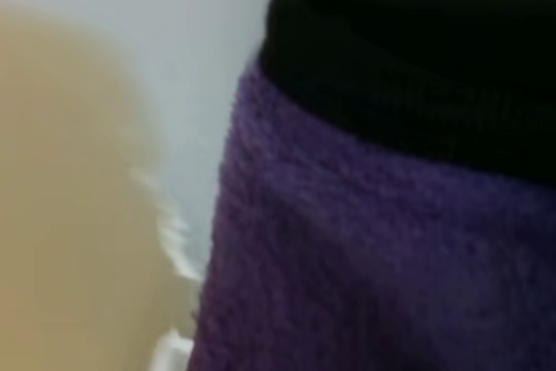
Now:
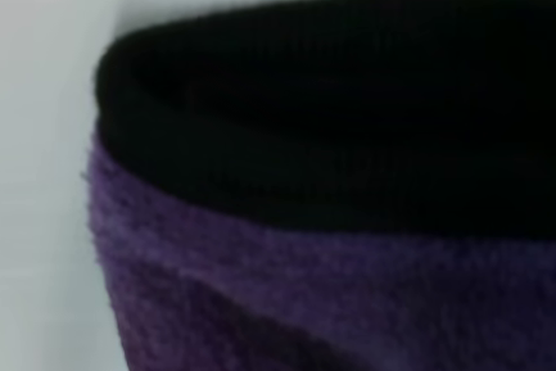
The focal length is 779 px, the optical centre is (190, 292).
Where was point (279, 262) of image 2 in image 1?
moved
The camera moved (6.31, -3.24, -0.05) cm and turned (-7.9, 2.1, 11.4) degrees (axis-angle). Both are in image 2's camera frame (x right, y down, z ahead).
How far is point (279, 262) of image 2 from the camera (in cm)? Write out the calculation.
Same point in image 1: it moved, so can't triangulate
Depth by eye ≈ 10.9 cm
